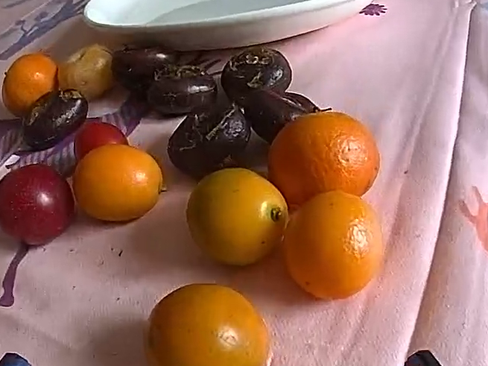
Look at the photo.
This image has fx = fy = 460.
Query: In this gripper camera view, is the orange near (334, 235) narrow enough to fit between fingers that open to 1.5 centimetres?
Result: No.
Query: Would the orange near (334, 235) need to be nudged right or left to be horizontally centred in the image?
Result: Left.
